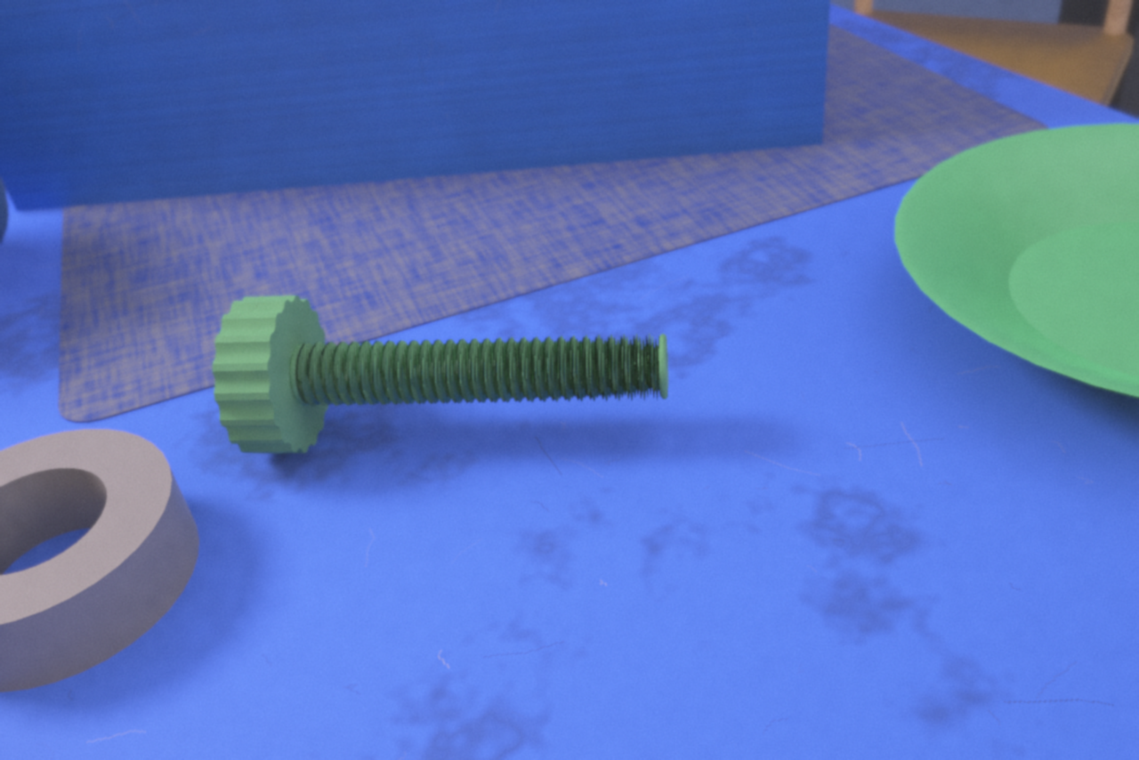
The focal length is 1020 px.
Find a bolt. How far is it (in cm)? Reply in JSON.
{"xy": [303, 375], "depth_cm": 24.1}
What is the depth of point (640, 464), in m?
0.24
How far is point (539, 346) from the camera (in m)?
0.24
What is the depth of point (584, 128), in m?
0.36
